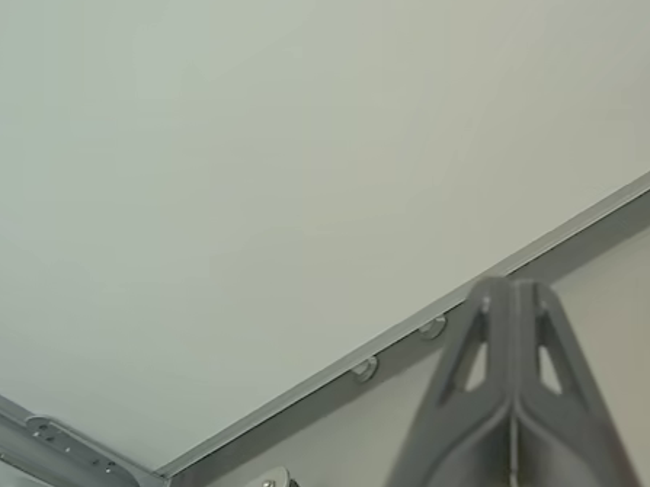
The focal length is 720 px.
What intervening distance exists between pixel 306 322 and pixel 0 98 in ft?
1.18

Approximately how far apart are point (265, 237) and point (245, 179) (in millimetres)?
70

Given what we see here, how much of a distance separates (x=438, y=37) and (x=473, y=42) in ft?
0.10

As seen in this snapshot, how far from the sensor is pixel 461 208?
71.8 centimetres

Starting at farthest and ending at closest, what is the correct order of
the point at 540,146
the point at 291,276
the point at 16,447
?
the point at 16,447, the point at 291,276, the point at 540,146

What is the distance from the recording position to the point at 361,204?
0.72 meters

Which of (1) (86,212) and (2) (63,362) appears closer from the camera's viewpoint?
(1) (86,212)

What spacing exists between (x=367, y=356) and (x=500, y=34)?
0.41 meters

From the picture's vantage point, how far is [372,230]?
0.74 meters

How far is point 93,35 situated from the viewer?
0.64 m

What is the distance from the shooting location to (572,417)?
7.5 cm

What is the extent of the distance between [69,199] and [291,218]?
20.4 cm

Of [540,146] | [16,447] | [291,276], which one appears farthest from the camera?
[16,447]

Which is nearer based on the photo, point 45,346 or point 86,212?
point 86,212

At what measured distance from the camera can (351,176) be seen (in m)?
0.70

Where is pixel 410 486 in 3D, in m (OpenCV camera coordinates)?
(0.009, 0.024, 0.071)

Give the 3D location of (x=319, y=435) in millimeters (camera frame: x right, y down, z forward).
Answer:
(-5, 242, 919)

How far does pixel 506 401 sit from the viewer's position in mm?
79

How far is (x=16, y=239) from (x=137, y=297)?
0.12 metres

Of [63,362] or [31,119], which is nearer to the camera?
[31,119]

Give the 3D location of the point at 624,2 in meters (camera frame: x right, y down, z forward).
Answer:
(0.259, -0.213, 0.583)

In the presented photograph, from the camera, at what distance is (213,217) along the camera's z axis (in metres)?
0.74

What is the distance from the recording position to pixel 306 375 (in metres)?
0.87
